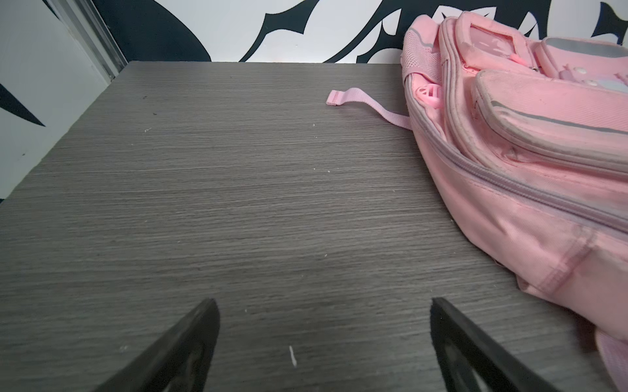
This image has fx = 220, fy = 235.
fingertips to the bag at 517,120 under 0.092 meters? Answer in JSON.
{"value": false}
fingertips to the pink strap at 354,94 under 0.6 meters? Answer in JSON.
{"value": true}
